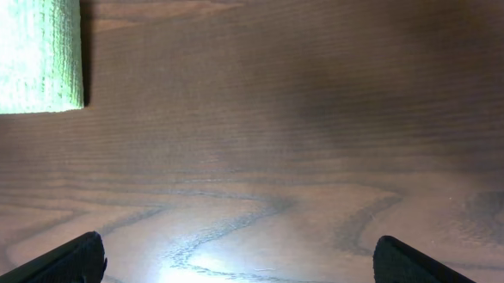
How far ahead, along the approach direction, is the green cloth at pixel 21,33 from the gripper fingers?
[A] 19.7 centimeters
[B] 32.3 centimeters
[A] 19.7 centimeters
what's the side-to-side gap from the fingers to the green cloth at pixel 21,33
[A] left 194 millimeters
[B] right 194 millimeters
[A] left 194 millimeters
